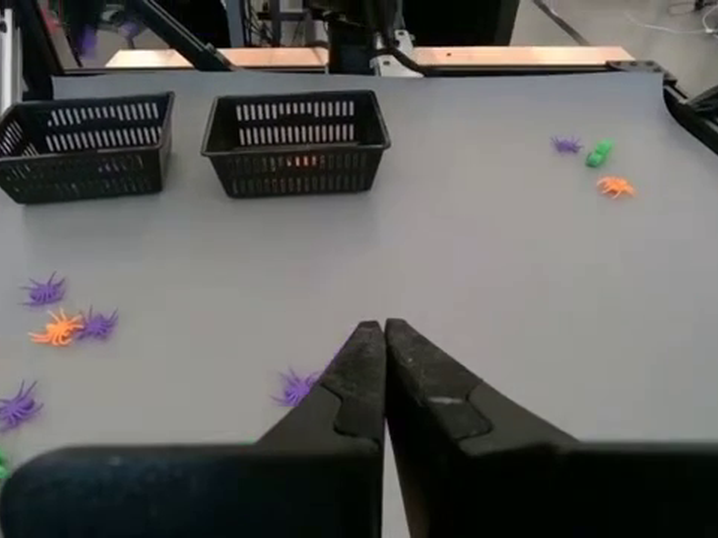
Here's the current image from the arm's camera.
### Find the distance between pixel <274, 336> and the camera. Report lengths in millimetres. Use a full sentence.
From the viewpoint of this photo, pixel <274, 336> is 321 millimetres away.

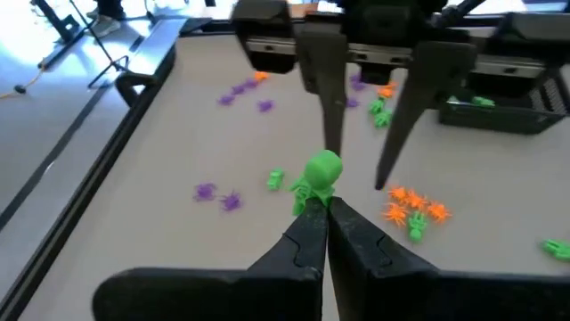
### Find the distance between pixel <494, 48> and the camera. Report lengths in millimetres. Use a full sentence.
From the viewpoint of this photo, pixel <494, 48> is 153 millimetres away.

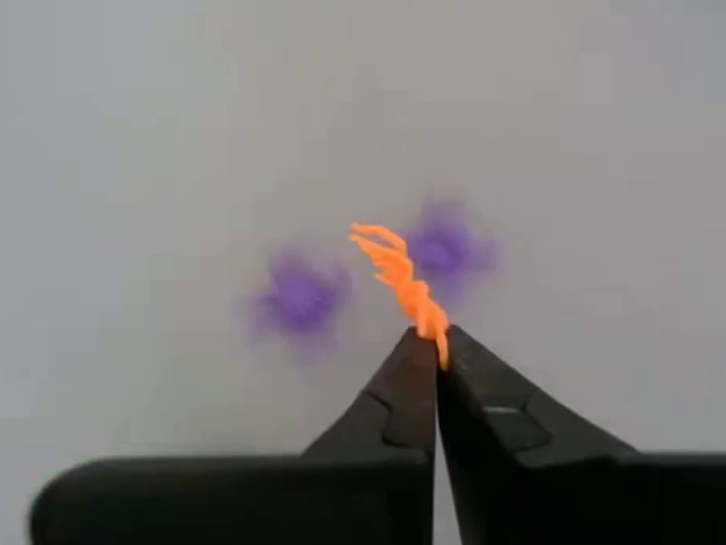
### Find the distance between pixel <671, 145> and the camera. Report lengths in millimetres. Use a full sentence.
From the viewpoint of this photo, pixel <671, 145> is 155 millimetres away.

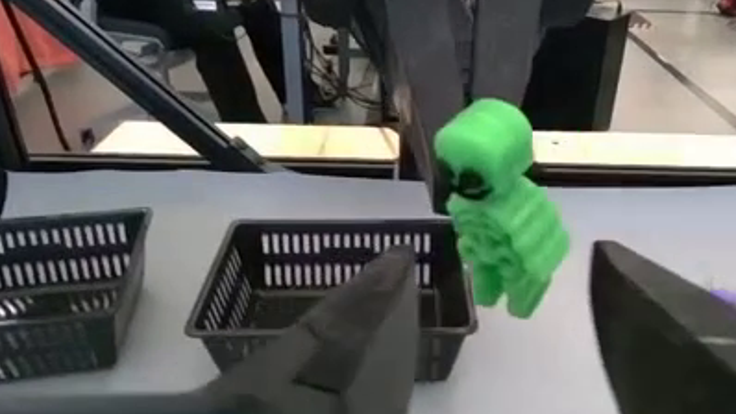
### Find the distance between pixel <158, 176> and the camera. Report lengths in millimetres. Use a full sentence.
From the viewpoint of this photo, pixel <158, 176> is 529 millimetres away.

